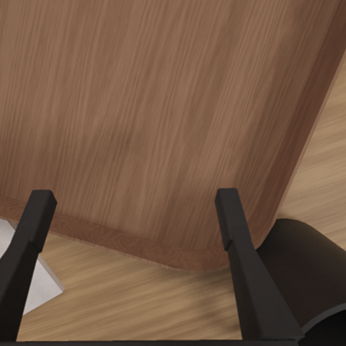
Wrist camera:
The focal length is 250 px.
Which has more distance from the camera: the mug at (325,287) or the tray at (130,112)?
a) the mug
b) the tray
b
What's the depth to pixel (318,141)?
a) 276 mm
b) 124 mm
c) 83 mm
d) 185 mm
d
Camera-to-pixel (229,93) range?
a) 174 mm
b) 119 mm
a
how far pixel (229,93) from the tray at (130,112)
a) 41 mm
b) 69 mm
b
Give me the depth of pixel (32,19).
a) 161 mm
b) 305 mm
a
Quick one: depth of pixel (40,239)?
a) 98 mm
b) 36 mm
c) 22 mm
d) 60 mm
a
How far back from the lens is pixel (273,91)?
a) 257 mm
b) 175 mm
b
